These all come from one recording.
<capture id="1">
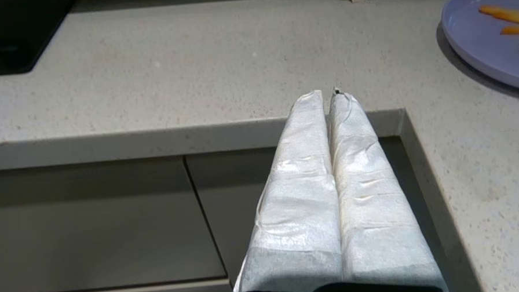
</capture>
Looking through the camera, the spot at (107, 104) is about 0.37 meters away.
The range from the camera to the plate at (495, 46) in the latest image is 0.36 meters.
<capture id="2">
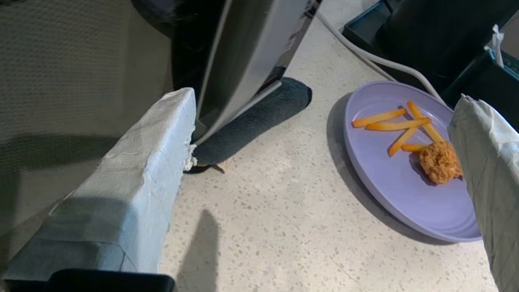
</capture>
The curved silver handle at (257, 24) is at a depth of 0.20 meters.
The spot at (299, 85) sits 0.37 meters from the camera.
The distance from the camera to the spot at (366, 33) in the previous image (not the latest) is 0.39 meters.
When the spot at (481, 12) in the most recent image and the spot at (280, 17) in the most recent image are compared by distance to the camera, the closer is the spot at (280, 17) in the most recent image.
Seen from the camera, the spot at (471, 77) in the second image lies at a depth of 0.43 meters.
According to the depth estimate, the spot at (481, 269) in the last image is 0.32 meters from the camera.
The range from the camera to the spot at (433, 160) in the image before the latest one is 0.30 meters.
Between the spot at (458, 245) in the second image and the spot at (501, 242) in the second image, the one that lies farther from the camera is the spot at (458, 245) in the second image.
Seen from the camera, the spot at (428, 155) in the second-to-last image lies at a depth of 0.30 meters.
